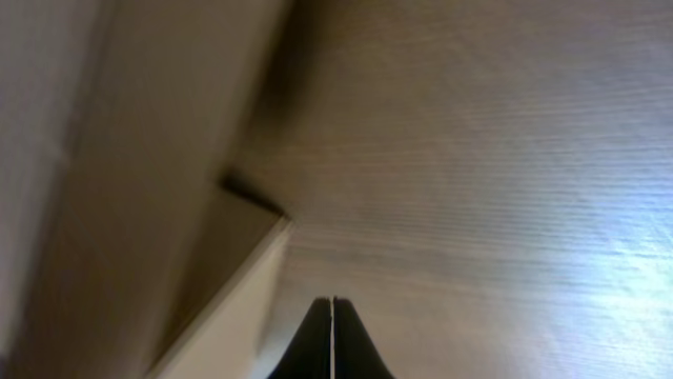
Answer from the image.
How far is the surface at 291,255 to the surface at 408,319?
a: 11.0cm
b: 29.8cm
c: 6.7cm
d: 18.1cm
Answer:
c
How far apart, point to point, are the surface at 302,128 and the surface at 296,360?
a: 31.8cm
b: 17.7cm
c: 57.1cm
d: 9.9cm
Answer:
d
Let me know the depth of the surface at 624,32.
a: 9.4cm
b: 16.0cm
Answer:
a
